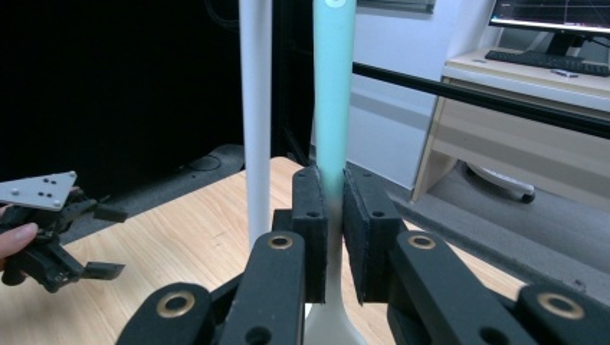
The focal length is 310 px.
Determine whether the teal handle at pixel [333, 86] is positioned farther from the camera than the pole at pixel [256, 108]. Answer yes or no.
No
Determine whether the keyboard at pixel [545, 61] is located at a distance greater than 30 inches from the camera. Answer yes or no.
Yes
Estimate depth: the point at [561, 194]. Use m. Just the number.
1.228
